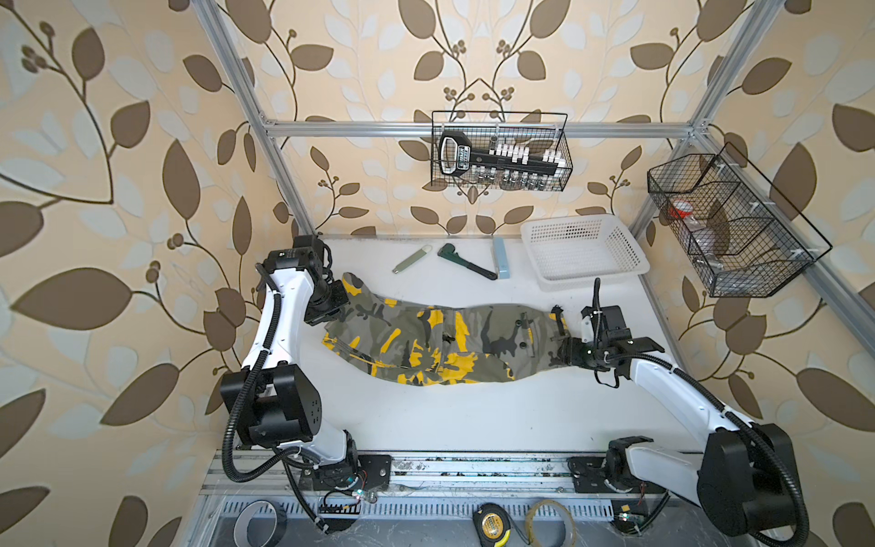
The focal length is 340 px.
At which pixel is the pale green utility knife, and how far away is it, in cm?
(418, 255), 117.0 cm
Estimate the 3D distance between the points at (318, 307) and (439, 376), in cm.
36.0
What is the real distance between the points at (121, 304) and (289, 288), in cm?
30.6
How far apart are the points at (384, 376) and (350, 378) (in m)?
0.086
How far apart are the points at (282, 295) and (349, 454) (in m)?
0.370
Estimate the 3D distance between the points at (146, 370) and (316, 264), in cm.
36.5
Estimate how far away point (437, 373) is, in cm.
87.1
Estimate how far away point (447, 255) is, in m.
1.166
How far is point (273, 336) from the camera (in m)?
0.467
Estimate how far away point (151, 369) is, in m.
0.614
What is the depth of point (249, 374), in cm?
43.3
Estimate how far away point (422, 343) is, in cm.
93.8
